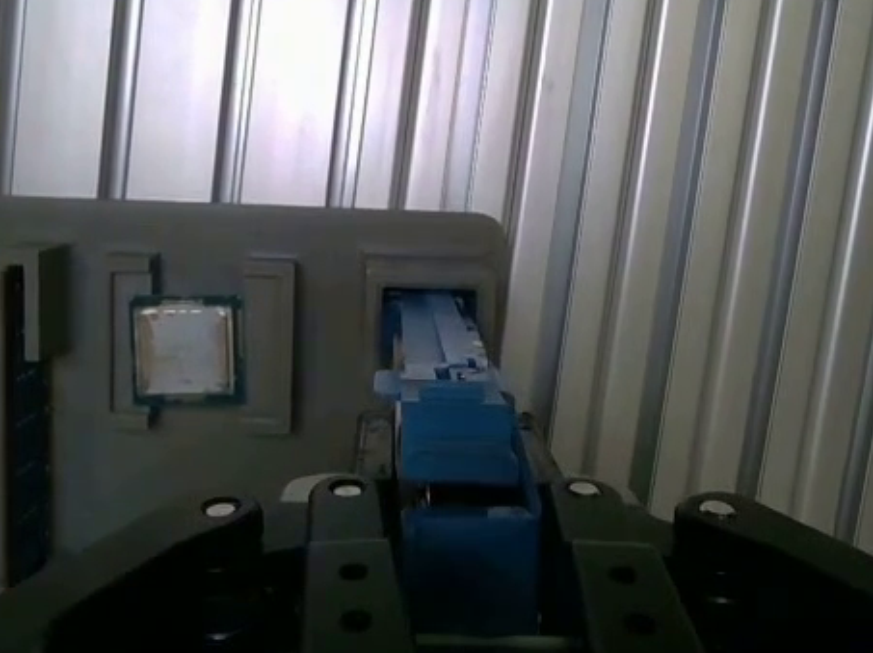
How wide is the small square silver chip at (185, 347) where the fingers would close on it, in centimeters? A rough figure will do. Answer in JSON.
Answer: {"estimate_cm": 3}
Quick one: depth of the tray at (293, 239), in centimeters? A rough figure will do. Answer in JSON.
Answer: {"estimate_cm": 26}
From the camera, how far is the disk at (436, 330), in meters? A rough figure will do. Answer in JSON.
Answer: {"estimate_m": 0.20}
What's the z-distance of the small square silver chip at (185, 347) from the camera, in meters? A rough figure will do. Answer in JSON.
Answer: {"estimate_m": 0.25}
